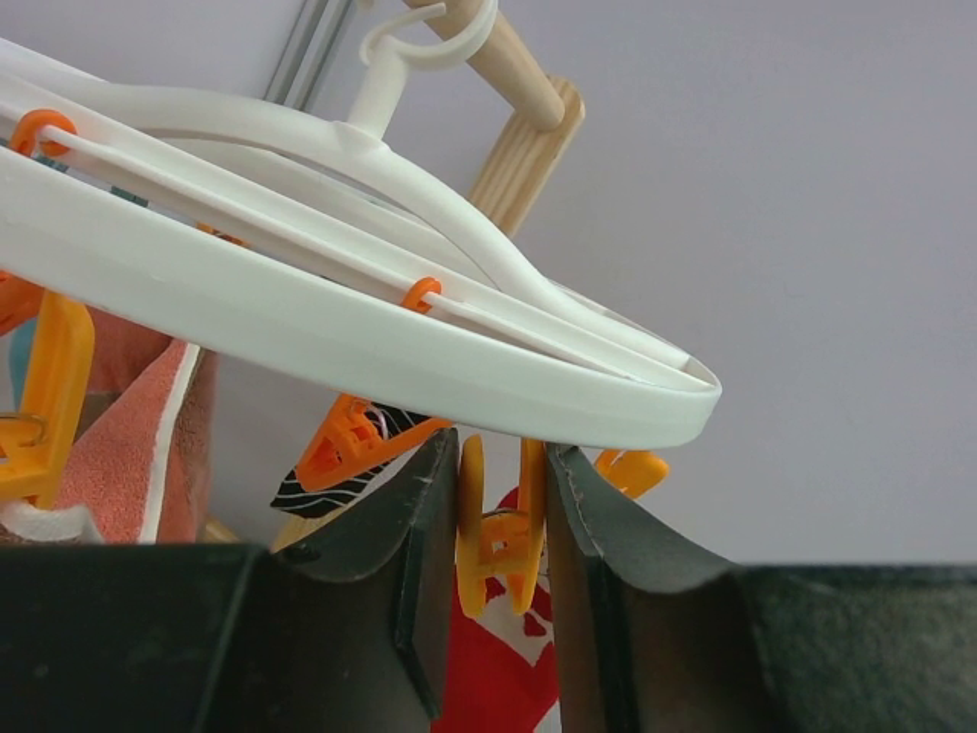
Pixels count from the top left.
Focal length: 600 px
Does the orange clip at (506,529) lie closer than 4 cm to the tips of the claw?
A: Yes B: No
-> A
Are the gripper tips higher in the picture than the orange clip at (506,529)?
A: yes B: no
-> A
